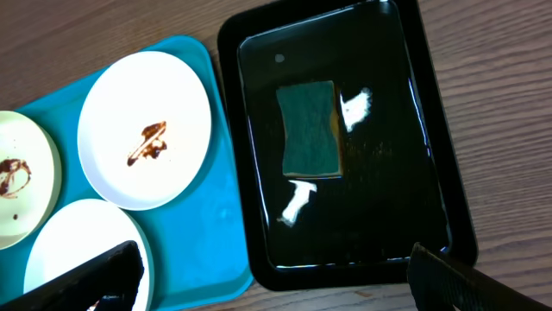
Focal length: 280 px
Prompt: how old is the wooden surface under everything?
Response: i can't tell how old it is from a photo.

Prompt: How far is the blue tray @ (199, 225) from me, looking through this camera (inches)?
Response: 12.4 inches

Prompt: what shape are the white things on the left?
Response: round and flat

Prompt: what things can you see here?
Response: there's a black tray with a green-topped sponge in it, and a blue tray with some pale plates, a couple of them smeared with brown.

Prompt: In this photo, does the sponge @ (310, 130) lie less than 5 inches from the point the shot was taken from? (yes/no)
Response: No

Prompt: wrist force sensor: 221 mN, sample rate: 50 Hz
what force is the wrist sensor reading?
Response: the wrist force sensor reads 221 mN.

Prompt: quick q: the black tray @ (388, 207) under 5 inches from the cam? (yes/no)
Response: No

